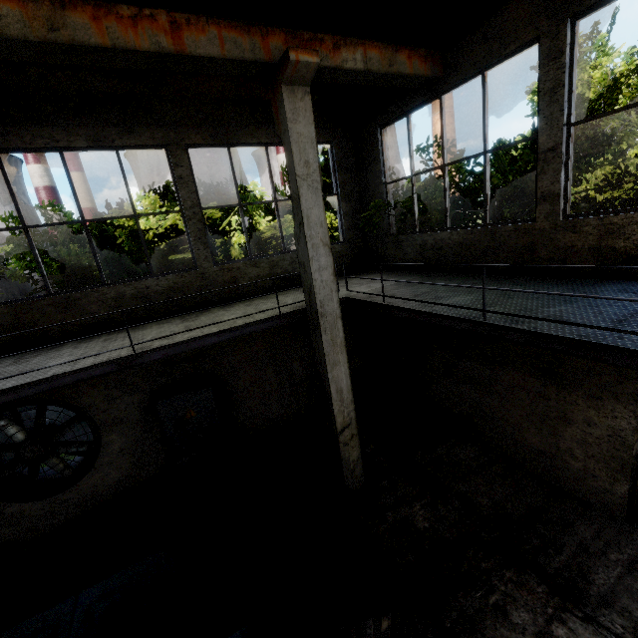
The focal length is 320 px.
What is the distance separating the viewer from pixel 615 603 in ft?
14.1

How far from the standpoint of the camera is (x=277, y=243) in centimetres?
1207

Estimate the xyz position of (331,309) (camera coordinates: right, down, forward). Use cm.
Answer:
(22, -17, 572)

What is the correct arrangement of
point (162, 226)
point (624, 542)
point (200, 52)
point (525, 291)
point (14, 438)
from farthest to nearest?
point (162, 226) → point (14, 438) → point (624, 542) → point (200, 52) → point (525, 291)

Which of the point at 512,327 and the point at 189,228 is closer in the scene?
the point at 512,327

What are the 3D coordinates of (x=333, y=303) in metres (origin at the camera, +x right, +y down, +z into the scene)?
(0.26, -0.28, 5.72)

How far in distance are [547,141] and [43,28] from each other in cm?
664

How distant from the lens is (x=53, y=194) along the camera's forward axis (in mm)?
63094

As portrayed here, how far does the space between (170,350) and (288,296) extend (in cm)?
300

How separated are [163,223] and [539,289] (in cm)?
1145

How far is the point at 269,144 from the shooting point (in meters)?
7.74

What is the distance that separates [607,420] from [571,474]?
4.67 ft

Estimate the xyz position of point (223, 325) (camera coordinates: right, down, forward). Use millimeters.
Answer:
(-1682, 114, 5637)

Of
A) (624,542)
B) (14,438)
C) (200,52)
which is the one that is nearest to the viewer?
(200,52)

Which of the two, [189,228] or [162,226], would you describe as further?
[162,226]

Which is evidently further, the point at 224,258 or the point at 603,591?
the point at 224,258

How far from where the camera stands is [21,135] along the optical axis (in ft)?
18.5

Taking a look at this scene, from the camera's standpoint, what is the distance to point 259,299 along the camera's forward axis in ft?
25.0

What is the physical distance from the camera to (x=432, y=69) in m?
5.92

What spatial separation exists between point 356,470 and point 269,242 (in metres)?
8.72

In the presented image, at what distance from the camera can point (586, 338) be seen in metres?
2.94

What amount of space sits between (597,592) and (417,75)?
859 cm

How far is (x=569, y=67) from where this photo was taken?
14.7 ft
